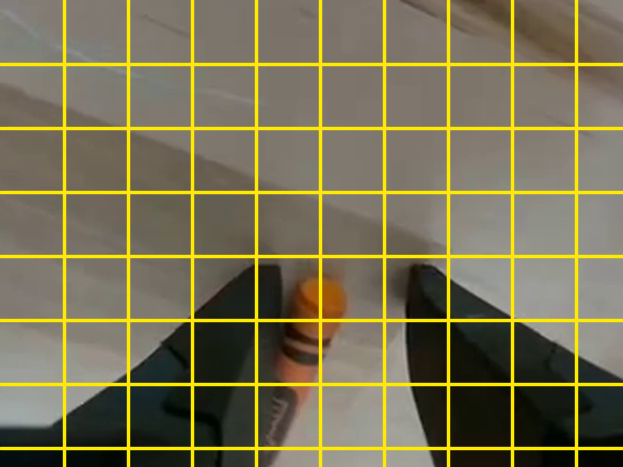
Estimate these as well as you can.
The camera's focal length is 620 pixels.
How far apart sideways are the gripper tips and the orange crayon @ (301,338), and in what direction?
left by 0.009 m
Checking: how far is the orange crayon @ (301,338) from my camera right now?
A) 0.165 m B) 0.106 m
B
